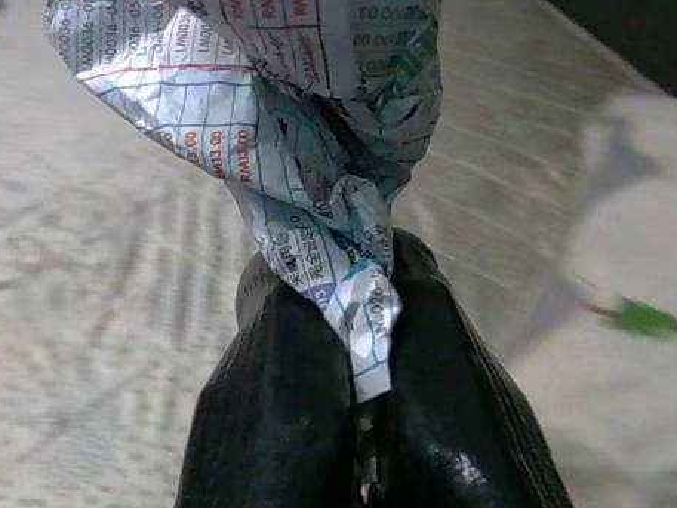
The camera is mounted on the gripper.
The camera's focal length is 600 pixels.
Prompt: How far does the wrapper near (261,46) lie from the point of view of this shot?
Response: about 60 mm

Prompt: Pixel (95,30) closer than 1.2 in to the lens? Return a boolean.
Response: false

